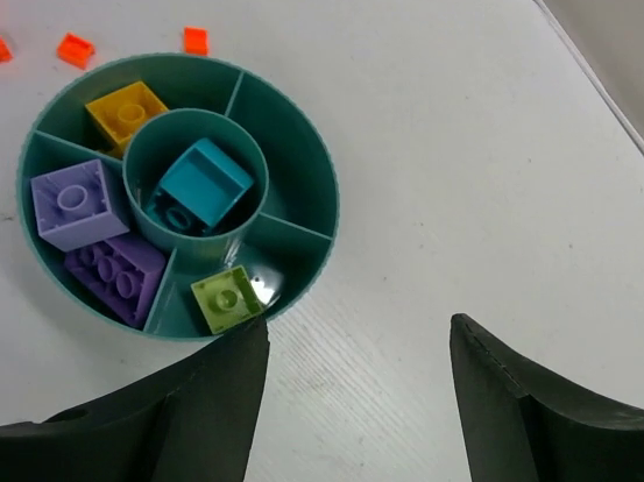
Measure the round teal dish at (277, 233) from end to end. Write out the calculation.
True size ≈ 14.8 cm
Edges: (27, 240), (325, 149)
Size in the image = √((325 - 27)² + (240 - 149)²) = 312 px
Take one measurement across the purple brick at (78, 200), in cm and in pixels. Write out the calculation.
True size ≈ 3.7 cm
Edges: (69, 167), (90, 244)
Size in the image = √((90 - 69)² + (244 - 167)²) = 80 px
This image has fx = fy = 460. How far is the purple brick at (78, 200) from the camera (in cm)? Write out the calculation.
Distance from the camera = focal length × true size / size in the image = 460 × 3.7 / 80 = 21.3 cm
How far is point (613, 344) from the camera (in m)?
0.448
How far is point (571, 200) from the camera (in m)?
0.461
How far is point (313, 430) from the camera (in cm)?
32.0
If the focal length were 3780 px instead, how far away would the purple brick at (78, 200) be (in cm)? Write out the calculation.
Distance from the camera = focal length × true size / size in the image = 3780 × 3.7 / 80 = 174.8 cm
